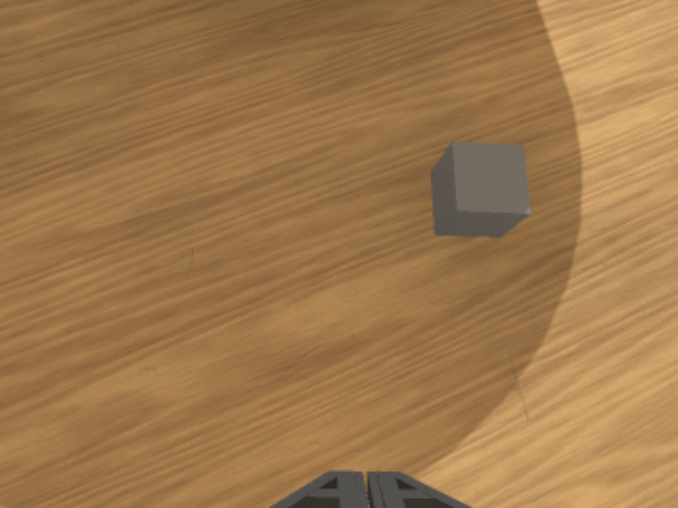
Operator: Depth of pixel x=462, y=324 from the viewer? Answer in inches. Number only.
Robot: 6.9
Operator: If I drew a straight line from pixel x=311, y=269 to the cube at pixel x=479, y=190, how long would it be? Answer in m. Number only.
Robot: 0.050
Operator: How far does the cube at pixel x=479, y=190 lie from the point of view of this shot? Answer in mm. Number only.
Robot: 166
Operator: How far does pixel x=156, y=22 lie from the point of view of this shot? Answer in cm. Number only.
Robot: 18.9
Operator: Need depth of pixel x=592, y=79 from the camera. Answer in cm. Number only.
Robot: 20.7
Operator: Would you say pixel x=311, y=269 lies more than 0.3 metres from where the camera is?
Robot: No.
